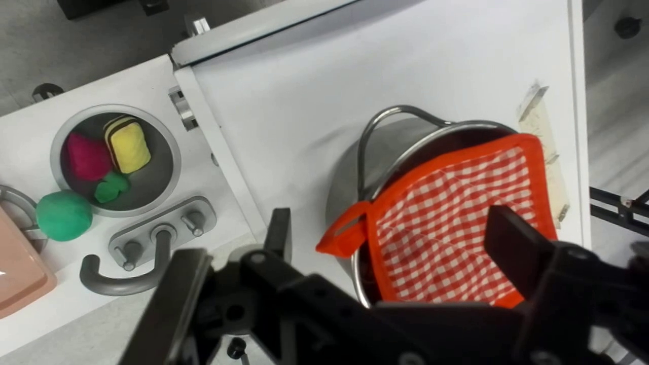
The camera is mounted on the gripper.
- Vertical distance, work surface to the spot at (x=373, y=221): 0.056 m
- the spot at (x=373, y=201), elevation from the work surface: 0.053 m
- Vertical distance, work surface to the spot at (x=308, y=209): 0.000 m
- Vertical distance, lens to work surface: 0.198 m
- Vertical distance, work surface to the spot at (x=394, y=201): 0.054 m
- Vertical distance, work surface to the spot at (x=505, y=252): 0.101 m
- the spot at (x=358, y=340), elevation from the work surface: 0.141 m
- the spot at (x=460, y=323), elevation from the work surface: 0.139 m
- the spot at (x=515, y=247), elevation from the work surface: 0.107 m
